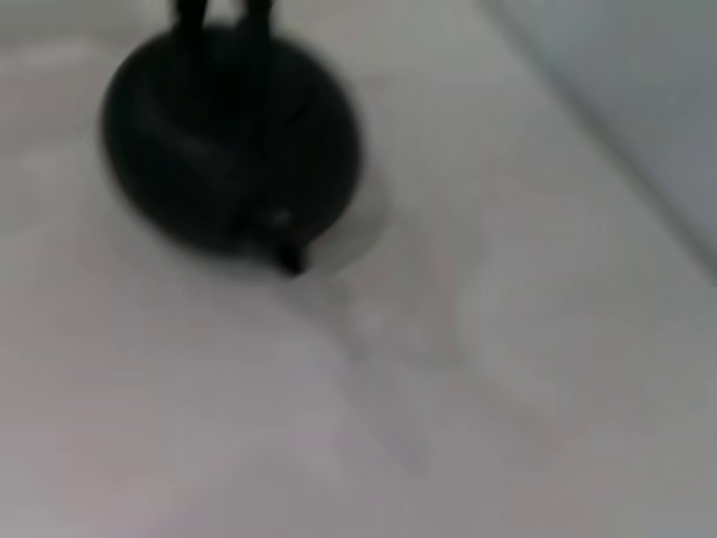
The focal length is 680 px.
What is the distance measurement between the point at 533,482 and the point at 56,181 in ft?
0.894

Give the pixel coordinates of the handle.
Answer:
(258, 20)

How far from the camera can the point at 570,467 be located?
12.02 inches

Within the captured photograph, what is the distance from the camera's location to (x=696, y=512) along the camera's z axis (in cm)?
30.4

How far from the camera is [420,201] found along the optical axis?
370mm

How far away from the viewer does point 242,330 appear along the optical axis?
0.319 metres

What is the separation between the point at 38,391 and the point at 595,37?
0.359 meters

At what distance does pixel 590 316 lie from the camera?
348 millimetres

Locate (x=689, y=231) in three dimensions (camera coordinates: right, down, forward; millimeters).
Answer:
(185, -22, 391)

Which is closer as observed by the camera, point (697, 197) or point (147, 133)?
point (147, 133)

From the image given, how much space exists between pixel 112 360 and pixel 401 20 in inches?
11.06

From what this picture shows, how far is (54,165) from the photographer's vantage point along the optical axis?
0.351 m

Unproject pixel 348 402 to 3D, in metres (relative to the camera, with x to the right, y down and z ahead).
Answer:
(-0.008, 0.060, 0.306)

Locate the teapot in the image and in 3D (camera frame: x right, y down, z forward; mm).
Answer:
(230, 139), at (-56, -54, 281)

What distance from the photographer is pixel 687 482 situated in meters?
0.310

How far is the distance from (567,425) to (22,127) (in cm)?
31.3

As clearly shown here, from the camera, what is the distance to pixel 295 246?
30.3 centimetres

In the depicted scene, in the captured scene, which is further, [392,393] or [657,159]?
[657,159]
